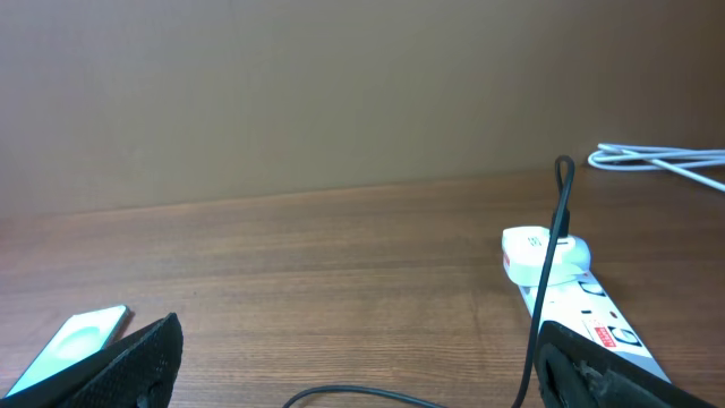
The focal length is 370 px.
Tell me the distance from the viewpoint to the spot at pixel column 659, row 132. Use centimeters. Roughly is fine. 56cm
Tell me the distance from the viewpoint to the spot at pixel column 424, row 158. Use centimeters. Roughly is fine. 61cm
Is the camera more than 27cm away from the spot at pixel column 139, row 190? yes
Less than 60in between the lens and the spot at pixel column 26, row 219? yes
